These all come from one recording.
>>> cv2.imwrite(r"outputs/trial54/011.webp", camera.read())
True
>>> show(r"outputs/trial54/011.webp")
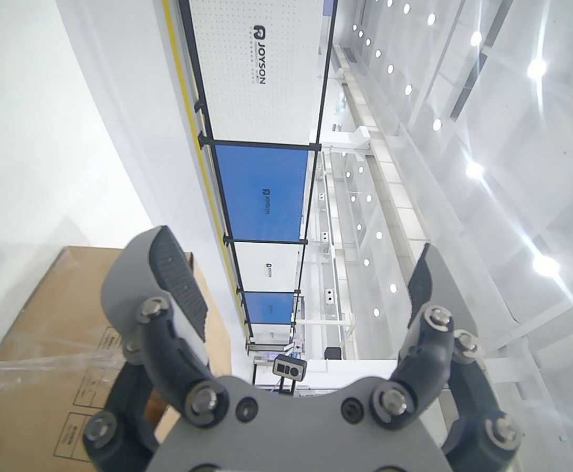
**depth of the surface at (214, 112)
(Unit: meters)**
2.3 metres

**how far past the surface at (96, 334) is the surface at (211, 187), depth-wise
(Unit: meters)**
2.6 metres

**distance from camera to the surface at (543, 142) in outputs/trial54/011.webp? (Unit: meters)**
3.3 metres

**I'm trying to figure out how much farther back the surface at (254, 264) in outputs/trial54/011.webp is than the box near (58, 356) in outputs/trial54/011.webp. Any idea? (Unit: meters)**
3.9 metres

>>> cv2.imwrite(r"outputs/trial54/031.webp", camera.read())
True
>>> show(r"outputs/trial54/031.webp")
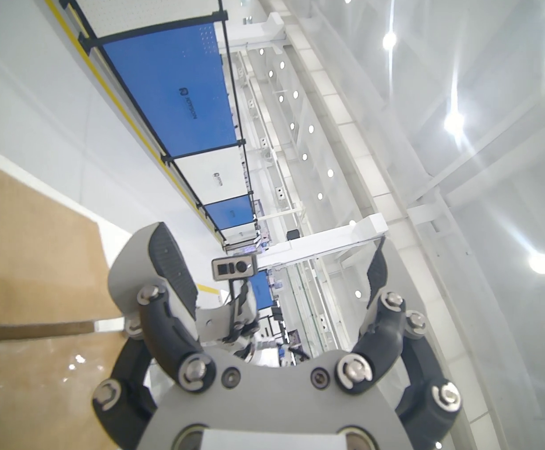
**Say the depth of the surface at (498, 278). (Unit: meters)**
3.0 metres

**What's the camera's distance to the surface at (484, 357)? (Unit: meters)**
3.3 metres

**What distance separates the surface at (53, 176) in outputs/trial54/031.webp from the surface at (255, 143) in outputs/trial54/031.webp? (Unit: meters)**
6.2 metres

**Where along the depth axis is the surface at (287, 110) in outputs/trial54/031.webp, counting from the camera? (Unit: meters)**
7.3 metres

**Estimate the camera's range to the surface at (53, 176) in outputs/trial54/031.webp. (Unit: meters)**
1.1 metres

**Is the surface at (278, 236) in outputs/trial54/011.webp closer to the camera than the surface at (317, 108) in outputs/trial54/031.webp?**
Yep

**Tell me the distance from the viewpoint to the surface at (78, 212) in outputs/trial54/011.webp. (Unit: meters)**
0.3 metres

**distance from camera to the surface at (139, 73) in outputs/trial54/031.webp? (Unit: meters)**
1.9 metres

